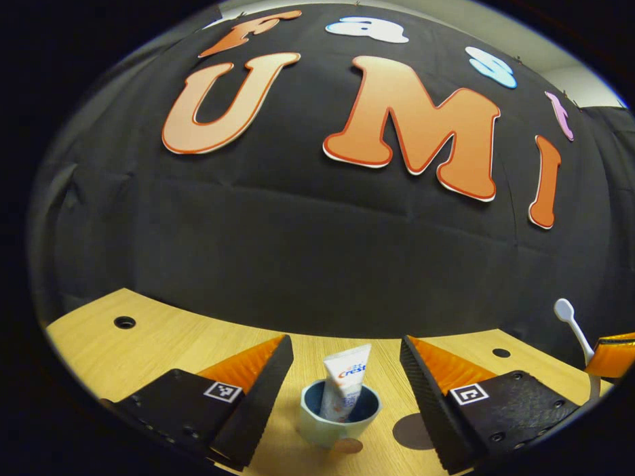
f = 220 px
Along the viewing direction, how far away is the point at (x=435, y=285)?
The camera is 421 millimeters from the point at (x=435, y=285).
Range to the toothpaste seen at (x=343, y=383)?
Roughly 145 millimeters.
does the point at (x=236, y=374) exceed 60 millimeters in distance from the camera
yes
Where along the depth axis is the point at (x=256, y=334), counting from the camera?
Looks like 412 millimeters.
